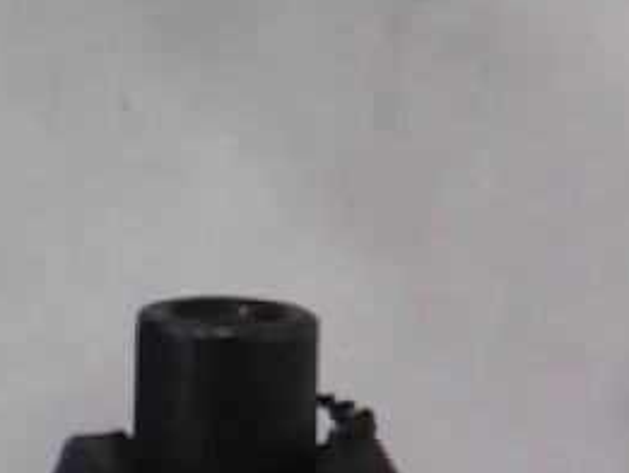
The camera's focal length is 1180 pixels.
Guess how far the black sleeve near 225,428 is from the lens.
10.6 cm

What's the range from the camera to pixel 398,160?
35.3 cm

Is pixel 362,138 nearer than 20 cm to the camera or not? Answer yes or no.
No

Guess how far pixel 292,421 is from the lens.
10.9 cm

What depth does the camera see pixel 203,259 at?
34.8 cm

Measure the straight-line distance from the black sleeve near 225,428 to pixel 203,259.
24.4 cm

